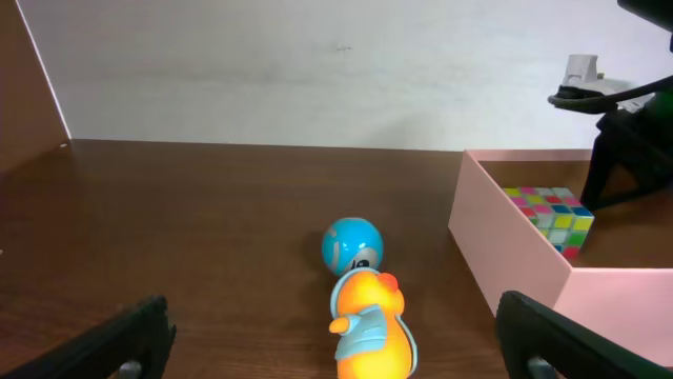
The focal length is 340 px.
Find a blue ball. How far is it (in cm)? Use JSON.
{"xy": [351, 240], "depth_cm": 31.4}
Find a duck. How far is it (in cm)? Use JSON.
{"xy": [376, 351], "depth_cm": 22.2}
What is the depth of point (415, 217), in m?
0.44
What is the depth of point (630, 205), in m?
0.37
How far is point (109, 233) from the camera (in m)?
0.41
